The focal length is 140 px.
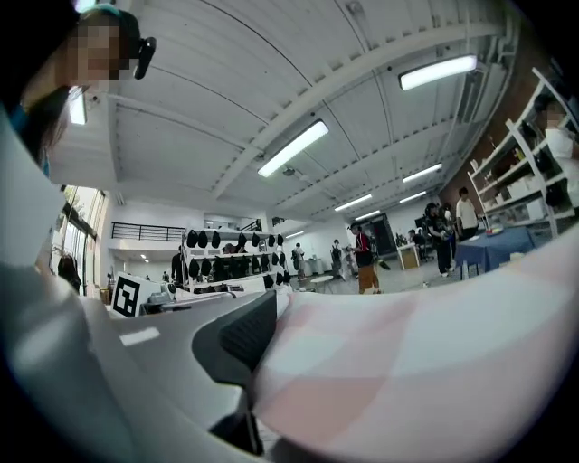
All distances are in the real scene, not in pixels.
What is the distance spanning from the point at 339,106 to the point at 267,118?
3.123 feet

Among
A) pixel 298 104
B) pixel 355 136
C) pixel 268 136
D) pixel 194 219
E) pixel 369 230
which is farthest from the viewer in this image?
pixel 194 219

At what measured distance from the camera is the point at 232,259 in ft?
6.946

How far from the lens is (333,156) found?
2388mm

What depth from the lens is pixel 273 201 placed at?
3763mm

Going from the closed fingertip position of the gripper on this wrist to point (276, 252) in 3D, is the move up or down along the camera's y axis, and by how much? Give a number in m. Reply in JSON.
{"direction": "down", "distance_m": 0.503}

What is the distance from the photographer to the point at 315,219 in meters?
4.936

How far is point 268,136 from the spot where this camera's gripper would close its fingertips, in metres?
1.932

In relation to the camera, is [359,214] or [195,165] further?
[359,214]

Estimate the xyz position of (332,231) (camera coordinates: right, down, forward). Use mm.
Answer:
(1511, 139, 4811)

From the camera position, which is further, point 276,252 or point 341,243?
point 341,243

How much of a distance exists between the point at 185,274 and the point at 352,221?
5484mm

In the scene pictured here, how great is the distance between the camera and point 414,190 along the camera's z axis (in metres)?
3.970

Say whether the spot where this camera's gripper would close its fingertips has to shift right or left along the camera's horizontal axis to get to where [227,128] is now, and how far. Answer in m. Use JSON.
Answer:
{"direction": "left", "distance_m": 0.811}

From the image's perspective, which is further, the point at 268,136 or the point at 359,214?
the point at 359,214

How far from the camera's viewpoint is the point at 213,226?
318.64 inches

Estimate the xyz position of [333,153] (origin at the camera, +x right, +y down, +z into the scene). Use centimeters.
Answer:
(78.8, -135.8, 228.7)

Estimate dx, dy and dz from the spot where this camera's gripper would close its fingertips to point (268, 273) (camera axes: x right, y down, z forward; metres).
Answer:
(-0.430, 0.862, 2.505)

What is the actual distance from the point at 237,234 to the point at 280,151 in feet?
5.185

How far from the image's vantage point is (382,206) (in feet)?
15.595

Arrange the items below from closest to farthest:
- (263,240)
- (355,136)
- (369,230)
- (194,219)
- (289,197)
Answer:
1. (355,136)
2. (263,240)
3. (289,197)
4. (369,230)
5. (194,219)

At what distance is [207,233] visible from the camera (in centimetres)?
194.5

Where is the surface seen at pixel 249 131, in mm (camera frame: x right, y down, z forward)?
(-556, -1295, 1602)

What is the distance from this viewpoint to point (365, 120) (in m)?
1.612

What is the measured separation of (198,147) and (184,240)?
1.533 metres

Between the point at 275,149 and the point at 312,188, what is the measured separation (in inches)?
61.21

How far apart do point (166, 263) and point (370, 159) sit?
36.896 feet
